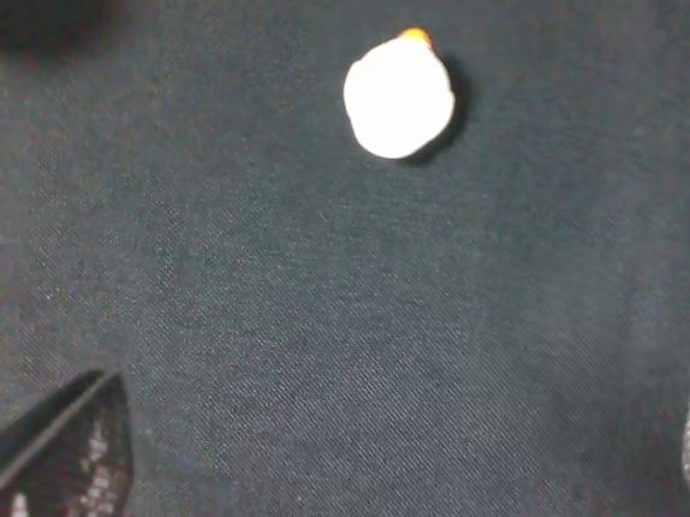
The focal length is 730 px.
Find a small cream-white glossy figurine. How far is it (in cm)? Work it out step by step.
Position in the image: (399, 99)
Endpoints: (373, 48), (422, 147)
Size in the image = sqrt((422 - 373)^2 + (147 - 48)^2) = 110 px
Physical size: about 4.7 cm
Distance = focal length * physical size / size in the image = 730 * 4.7 / 110 = 31.2 cm
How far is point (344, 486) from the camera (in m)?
0.349
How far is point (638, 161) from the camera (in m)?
0.337
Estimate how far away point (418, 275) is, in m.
0.342
